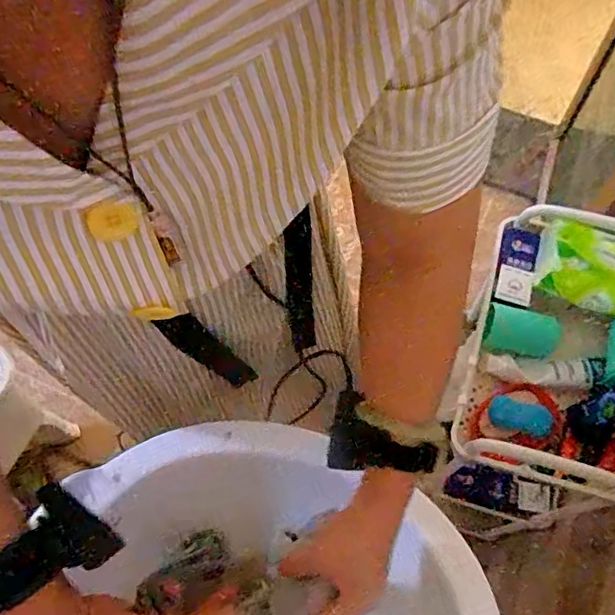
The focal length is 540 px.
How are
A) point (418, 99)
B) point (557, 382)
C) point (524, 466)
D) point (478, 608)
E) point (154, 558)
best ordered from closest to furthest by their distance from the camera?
point (418, 99)
point (478, 608)
point (154, 558)
point (524, 466)
point (557, 382)

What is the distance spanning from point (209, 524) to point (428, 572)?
0.754ft

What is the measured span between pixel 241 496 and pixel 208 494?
0.113 feet

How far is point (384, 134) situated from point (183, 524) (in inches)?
17.13

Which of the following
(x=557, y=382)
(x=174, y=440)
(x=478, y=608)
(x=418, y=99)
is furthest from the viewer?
(x=557, y=382)

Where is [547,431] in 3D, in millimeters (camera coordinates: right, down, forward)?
(319, 167, 696)

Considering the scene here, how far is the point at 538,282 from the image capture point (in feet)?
2.461

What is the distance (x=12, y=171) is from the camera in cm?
23.4

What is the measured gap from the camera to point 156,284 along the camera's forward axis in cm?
31.3

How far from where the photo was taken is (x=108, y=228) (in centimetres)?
28.8

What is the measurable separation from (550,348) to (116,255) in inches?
24.51

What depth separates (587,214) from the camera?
0.769 m

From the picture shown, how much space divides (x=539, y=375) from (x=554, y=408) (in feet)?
0.159

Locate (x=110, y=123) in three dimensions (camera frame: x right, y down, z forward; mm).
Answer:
(-85, -78, 251)

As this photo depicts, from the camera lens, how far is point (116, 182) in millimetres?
271

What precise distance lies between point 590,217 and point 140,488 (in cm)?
68.3

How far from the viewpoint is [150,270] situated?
30.8 cm

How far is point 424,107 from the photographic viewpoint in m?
0.287

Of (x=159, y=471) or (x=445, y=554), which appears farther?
(x=159, y=471)

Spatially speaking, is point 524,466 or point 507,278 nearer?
point 524,466

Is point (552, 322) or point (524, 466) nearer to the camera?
point (524, 466)

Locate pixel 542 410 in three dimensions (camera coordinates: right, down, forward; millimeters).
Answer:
(316, 140, 706)

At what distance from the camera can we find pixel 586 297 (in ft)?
2.383
